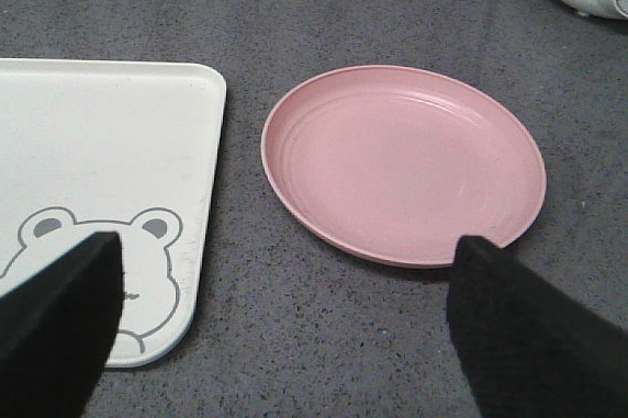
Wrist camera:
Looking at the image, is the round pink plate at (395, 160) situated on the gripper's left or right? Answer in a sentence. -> Compared with the jaws, the round pink plate at (395, 160) is off to the right.
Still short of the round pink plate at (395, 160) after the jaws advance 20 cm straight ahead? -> yes
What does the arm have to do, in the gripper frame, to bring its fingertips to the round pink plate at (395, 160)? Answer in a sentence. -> The TCP reaches the round pink plate at (395, 160) after a tool-frame translation of 8.2 cm right, 9.3 cm down and 27.7 cm forward.
